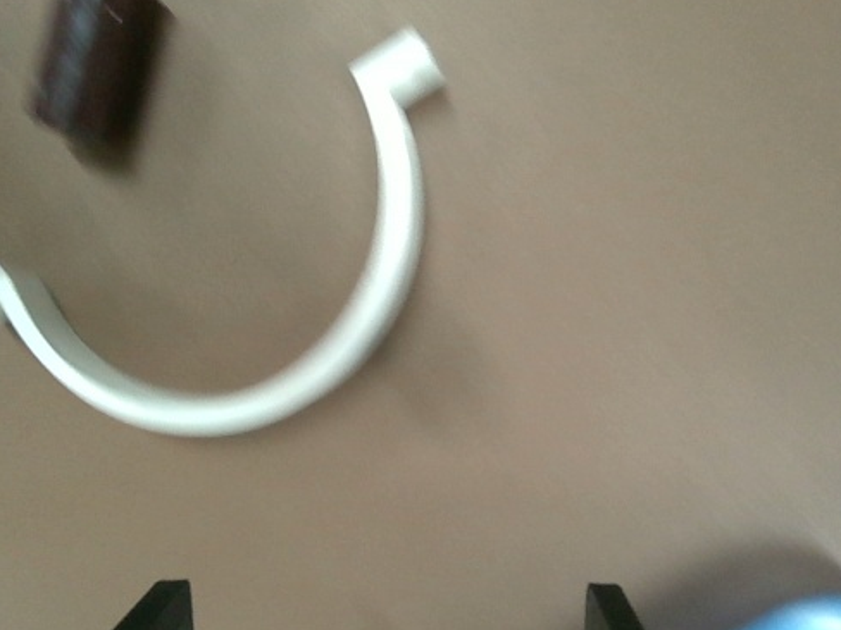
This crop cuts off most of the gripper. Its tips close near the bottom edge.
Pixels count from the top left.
How far does the hand have to reach forward to get level with the dark brown cylindrical electrolytic capacitor @ column 109, row 16 (millimetres)?
The dark brown cylindrical electrolytic capacitor @ column 109, row 16 is 87 mm ahead.
Find the gripper-frame vertical offset from the pointing axis to the dark brown cylindrical electrolytic capacitor @ column 109, row 16. I need it in millimetres.
181 mm up.
How far sideways must you move the gripper to be aligned with the dark brown cylindrical electrolytic capacitor @ column 109, row 16 (millimetres)?
Probably 104 mm to the left.
